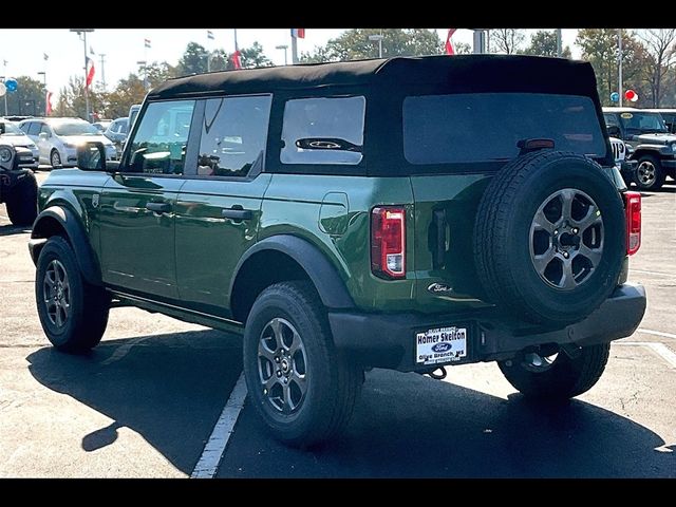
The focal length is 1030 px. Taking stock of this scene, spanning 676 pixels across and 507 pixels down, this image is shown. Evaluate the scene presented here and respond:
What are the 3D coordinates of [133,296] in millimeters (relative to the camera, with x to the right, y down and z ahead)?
(-1330, 278, 6730)

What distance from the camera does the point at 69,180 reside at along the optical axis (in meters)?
7.44

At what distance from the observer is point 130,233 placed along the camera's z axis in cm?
659

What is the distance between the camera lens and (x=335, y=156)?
5070 mm

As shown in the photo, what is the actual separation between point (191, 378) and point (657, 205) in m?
14.4

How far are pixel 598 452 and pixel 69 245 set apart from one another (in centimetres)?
402

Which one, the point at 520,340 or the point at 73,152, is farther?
the point at 73,152

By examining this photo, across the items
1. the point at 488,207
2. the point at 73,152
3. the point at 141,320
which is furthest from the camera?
the point at 73,152

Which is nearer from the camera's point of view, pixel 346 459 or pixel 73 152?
pixel 346 459

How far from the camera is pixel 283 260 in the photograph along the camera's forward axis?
536 centimetres

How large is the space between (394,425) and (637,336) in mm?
2954

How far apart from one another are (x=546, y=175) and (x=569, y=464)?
54.5 inches

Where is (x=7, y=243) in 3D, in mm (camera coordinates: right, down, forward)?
(-4524, -138, 14172)

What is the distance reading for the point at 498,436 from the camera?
17.7 feet

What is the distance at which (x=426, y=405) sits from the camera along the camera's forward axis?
605 centimetres

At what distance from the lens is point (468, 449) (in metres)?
5.19

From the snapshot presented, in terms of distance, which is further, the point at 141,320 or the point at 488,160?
the point at 141,320

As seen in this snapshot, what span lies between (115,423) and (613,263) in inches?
110

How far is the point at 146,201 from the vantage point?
6406mm

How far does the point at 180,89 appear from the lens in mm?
6434

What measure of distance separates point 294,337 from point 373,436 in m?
0.72

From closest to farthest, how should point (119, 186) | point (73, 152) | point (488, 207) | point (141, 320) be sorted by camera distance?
1. point (488, 207)
2. point (119, 186)
3. point (141, 320)
4. point (73, 152)

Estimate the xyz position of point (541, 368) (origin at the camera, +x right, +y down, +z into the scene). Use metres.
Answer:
(1.06, 0.60, 5.40)
